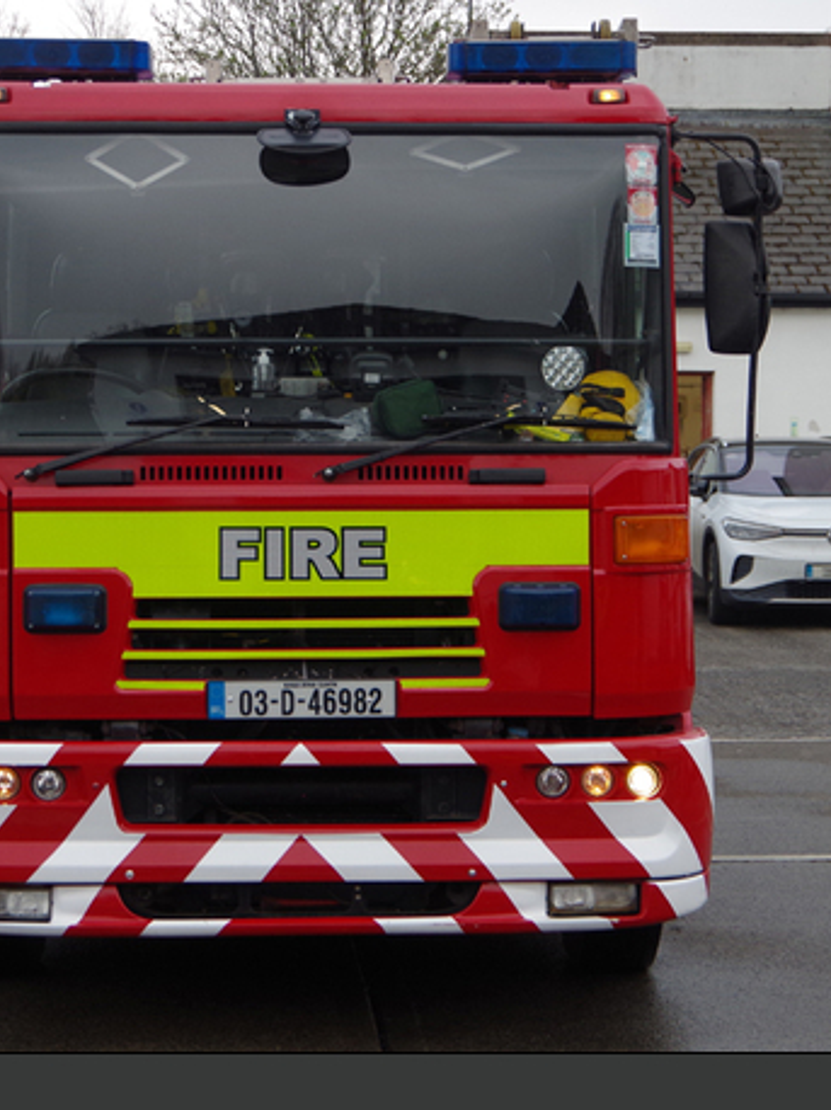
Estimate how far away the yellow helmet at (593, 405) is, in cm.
448.0
